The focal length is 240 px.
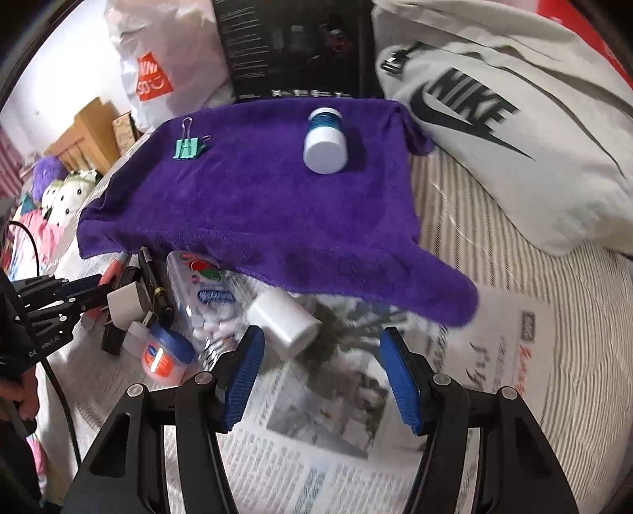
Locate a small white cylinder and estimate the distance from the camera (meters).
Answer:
[287,320], 0.119 meters

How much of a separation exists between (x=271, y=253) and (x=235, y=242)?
0.023 metres

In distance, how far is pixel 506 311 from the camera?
4.91 inches

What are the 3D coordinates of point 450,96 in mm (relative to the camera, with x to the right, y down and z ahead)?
(117, -159, 158)

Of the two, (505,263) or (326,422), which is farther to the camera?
(505,263)

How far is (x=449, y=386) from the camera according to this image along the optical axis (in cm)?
6.8

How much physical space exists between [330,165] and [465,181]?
0.133 meters

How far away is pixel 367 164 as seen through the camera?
0.204 metres

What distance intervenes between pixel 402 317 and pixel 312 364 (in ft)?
0.195

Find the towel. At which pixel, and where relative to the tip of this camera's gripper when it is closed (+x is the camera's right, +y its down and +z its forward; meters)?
(257, 189), offset (-0.057, -0.106, 0.070)

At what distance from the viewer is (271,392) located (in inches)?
4.93

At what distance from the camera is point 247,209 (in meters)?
0.189

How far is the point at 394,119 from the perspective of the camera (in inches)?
7.70

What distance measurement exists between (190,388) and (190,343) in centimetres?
7.8

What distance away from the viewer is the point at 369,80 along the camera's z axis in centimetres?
25.4

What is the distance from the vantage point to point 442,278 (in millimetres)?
115

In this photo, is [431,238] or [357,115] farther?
[357,115]

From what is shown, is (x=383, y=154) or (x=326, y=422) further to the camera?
(x=383, y=154)

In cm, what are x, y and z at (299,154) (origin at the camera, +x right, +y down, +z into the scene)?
(-2.2, -11.3, 21.9)
